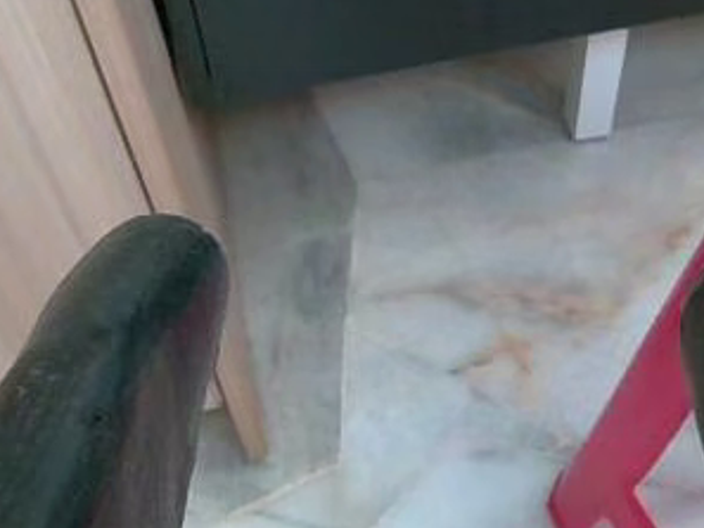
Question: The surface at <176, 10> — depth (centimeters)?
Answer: Around 62.4 cm.

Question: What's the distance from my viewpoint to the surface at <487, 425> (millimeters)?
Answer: Maybe 787 mm.

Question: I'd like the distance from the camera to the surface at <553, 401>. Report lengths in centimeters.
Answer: Depth: 79.6 cm.

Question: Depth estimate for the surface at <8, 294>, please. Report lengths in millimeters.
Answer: Somewhere near 552 mm.

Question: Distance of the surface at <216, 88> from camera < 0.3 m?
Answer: nope

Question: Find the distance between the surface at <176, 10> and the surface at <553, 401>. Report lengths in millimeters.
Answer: Just about 429 mm.

